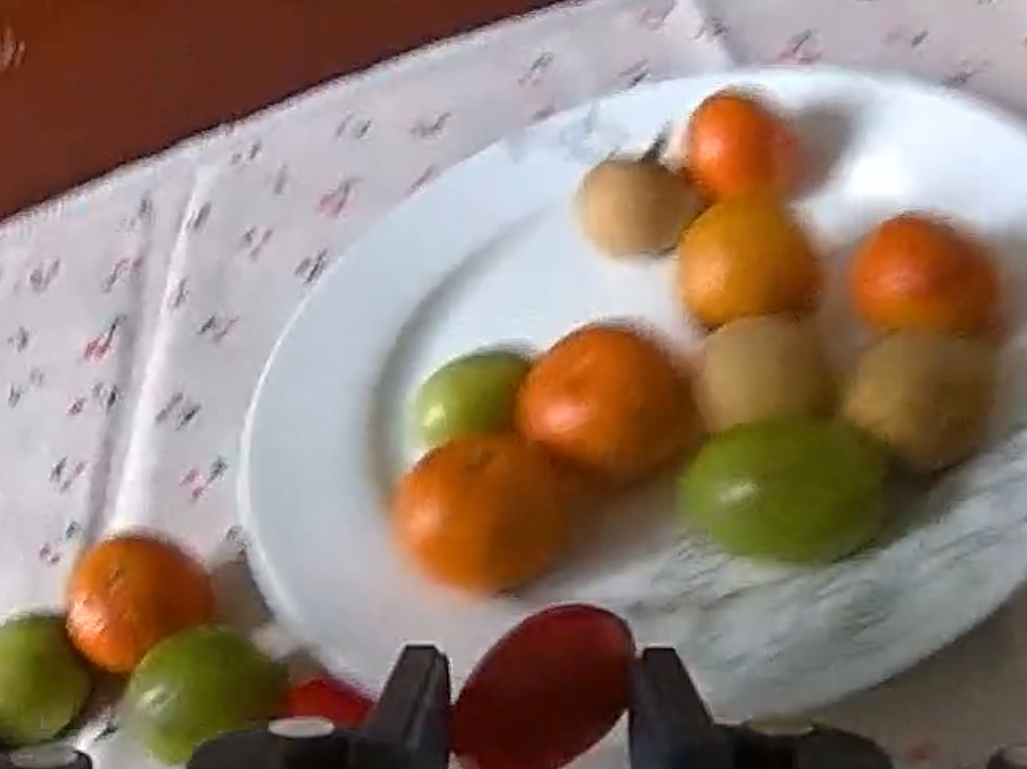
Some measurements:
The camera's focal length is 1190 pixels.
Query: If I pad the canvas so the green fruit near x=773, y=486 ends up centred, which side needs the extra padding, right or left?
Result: right
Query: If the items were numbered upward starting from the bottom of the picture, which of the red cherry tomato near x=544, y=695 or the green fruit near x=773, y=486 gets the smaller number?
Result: the red cherry tomato
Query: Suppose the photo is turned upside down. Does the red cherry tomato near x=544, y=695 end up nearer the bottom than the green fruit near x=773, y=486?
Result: no
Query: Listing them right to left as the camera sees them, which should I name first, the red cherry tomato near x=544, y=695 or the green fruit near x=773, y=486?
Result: the green fruit
